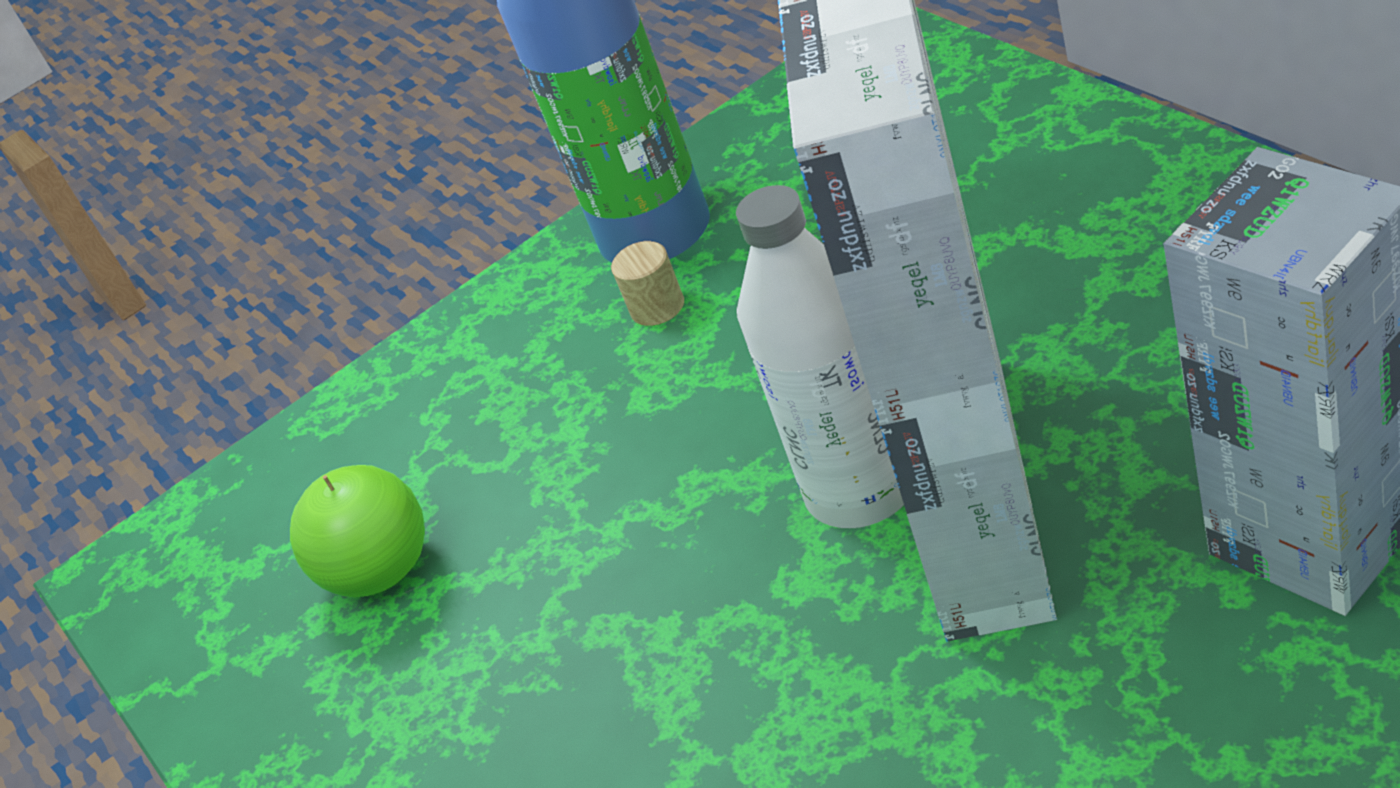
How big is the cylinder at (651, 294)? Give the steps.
True span ≈ 5.1 cm
Endpoints: (632, 244), (663, 322)
Apparent span = √((663 - 632)² + (322 - 244)²) = 84 px
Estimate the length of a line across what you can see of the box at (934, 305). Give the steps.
True span ≈ 5.5 cm
Endpoints: (849, 326), (983, 294)
Apparent span = √((983 - 849)² + (326 - 294)²) = 138 px
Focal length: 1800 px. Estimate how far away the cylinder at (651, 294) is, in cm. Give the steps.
Distance = focal length × true span / apparent span = 1800 × 5.1 / 84 = 109.3 cm
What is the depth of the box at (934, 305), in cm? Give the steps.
Distance = focal length × true span / apparent span = 1800 × 5.5 / 138 = 71.7 cm
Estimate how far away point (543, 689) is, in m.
0.912
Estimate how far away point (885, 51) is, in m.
0.695
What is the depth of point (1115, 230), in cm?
104.0
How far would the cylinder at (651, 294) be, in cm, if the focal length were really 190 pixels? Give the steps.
Distance = focal length × true span / apparent span = 190 × 5.1 / 84 = 11.5 cm
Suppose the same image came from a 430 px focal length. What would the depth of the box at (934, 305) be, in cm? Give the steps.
Distance = focal length × true span / apparent span = 430 × 5.5 / 138 = 17.1 cm
